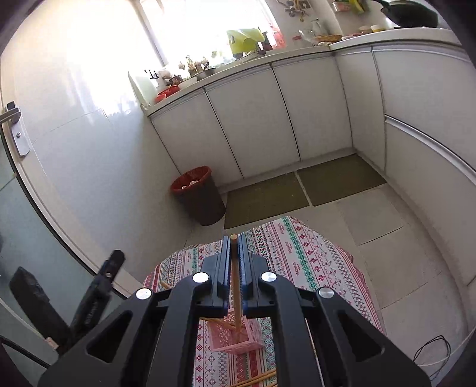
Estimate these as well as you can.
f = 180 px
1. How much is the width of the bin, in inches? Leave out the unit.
9.3
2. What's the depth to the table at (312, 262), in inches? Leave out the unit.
15.8
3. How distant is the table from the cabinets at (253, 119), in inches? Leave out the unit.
33.4
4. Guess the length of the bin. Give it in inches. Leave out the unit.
14.5
